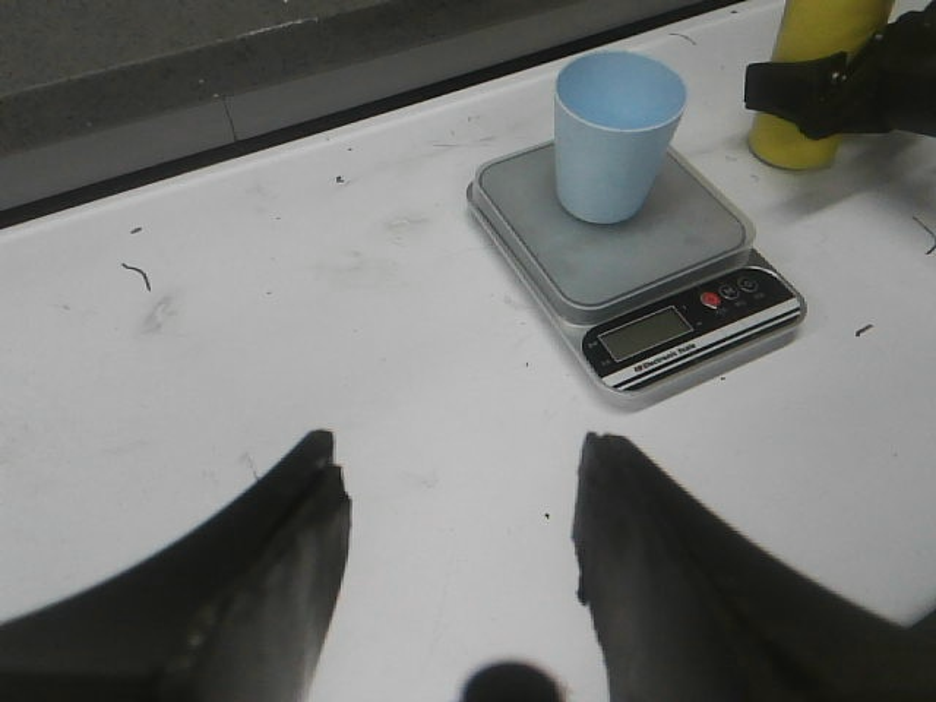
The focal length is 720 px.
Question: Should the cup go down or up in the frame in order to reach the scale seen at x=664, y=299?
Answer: down

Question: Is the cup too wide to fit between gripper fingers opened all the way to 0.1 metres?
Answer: no

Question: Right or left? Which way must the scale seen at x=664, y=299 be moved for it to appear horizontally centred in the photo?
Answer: left

